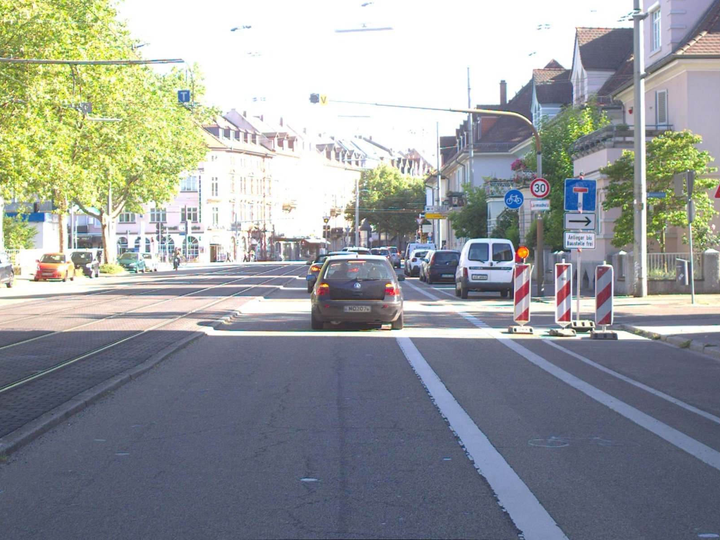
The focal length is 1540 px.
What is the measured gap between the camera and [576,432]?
13027 mm

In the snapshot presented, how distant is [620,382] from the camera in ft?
59.9

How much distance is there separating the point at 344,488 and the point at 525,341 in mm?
16154

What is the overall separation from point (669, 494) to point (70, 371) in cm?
953

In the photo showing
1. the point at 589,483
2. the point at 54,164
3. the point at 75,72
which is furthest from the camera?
the point at 54,164

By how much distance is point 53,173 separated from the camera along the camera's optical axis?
2807 inches

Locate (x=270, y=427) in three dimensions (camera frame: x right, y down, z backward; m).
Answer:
(-0.76, 1.33, -13.15)

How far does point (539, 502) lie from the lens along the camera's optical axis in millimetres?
9302

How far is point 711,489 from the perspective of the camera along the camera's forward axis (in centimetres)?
1000

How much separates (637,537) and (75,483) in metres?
3.74

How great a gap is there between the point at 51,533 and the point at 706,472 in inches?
186

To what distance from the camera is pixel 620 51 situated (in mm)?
69054

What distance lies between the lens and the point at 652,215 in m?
43.1

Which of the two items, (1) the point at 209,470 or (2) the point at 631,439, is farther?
(2) the point at 631,439

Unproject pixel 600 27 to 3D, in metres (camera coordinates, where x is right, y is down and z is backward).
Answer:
(10.93, -10.94, -69.96)

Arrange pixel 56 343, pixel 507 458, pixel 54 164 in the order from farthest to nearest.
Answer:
pixel 54 164 > pixel 56 343 > pixel 507 458

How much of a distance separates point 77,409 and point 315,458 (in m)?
3.40

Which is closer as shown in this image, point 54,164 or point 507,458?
point 507,458

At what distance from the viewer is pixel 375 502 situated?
921cm

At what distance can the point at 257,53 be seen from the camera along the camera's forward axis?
1681 inches

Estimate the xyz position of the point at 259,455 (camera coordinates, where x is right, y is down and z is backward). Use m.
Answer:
(-0.73, 1.35, -11.29)

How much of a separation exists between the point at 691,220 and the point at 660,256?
3832 millimetres
